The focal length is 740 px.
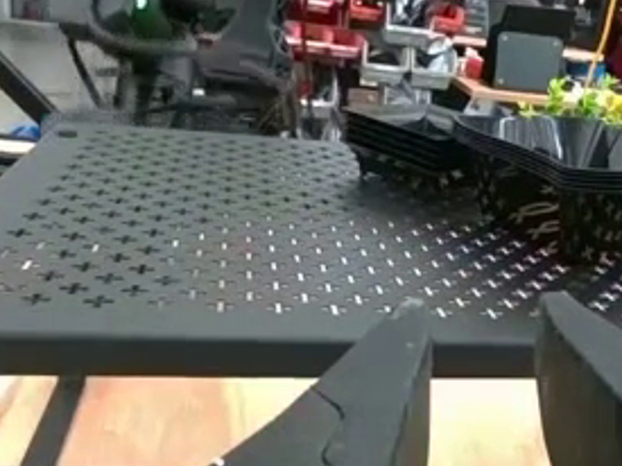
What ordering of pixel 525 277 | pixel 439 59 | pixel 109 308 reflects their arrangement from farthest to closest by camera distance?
pixel 439 59 > pixel 525 277 > pixel 109 308

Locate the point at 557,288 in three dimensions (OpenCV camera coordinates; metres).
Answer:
(0.085, 0.019, 0.244)

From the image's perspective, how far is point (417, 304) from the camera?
22.5cm

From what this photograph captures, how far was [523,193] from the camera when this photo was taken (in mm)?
281

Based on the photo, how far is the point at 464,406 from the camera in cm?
45.1

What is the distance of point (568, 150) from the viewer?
0.994 feet

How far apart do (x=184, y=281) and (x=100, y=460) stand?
196 mm

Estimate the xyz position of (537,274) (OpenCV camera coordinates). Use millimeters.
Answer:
(81, 15, 254)

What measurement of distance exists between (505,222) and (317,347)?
0.133m

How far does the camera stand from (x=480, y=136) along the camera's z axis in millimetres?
289

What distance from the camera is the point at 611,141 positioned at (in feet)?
1.001

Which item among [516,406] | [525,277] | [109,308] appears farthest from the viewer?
[516,406]

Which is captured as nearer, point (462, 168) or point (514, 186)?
point (514, 186)

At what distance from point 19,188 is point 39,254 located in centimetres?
6.0

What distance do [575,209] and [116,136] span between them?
0.727ft

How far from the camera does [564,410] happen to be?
0.086 m

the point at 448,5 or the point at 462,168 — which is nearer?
the point at 462,168

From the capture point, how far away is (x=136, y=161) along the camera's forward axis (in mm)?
331

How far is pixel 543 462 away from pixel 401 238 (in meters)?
0.203

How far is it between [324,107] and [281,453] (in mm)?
2311

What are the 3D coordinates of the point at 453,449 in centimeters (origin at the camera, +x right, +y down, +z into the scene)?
(8.1, 12.1, 41.0)

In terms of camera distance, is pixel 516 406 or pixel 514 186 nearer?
pixel 514 186

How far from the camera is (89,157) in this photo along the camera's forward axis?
0.330 metres
